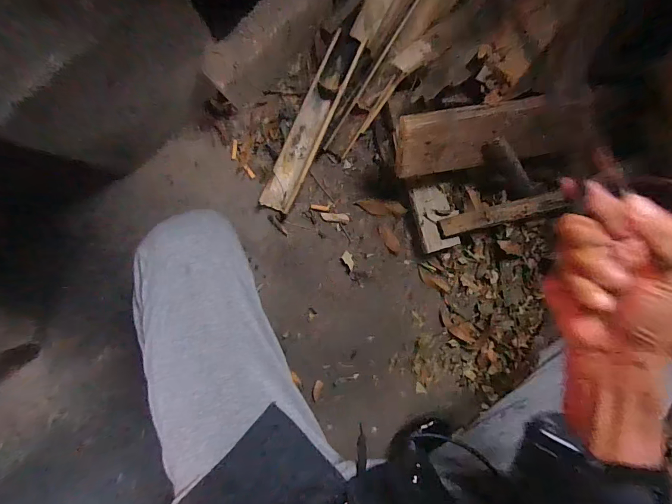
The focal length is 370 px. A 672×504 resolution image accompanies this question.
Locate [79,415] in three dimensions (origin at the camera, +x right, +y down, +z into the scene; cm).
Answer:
(-46.8, 29.9, 68.5)

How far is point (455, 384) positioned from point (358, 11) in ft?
2.272

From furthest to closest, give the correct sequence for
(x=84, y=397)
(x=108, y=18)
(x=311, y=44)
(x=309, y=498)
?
(x=84, y=397) > (x=311, y=44) > (x=108, y=18) > (x=309, y=498)

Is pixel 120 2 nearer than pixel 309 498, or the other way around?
pixel 309 498

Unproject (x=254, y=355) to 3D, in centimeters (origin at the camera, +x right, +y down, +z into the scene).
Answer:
(-9.7, 12.4, 44.4)

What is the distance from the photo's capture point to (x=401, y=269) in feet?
2.240

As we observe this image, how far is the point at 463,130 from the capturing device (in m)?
0.537

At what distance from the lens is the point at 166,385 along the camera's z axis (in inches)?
15.98

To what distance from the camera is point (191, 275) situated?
412 millimetres

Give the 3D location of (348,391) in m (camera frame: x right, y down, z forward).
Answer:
(0.024, 0.257, 0.686)

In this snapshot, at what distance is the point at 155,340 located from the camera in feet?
1.358

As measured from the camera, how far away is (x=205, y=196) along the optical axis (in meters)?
0.679

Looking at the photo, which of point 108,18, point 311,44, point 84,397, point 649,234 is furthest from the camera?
point 84,397

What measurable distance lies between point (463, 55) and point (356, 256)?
36.9 centimetres

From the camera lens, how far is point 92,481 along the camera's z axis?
2.193 feet

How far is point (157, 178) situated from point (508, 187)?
62.5 centimetres

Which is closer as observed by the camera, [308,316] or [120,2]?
[120,2]

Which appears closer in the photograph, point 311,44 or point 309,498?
point 309,498

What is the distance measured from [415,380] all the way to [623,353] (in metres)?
0.467

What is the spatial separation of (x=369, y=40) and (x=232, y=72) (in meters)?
0.243

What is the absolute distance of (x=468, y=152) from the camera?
0.573m

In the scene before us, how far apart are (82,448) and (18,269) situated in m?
0.341

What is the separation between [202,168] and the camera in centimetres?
66.9
